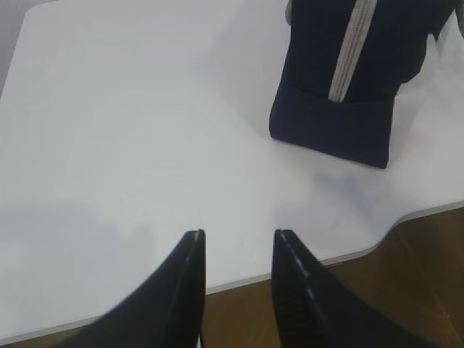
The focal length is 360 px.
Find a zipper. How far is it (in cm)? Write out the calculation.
Pixel: (358, 28)
Endpoints: (341, 46), (360, 52)
Size in the image = sqrt((360 - 341)^2 + (52 - 46)^2) = 20 px
True size: about 1.6 cm
Depth = focal length * true size / size in the image = 360 * 1.6 / 20 = 28.8 cm
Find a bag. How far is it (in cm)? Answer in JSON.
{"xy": [355, 50], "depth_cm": 29.7}
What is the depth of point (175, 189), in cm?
40.9
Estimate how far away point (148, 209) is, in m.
0.397
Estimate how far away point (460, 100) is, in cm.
45.2
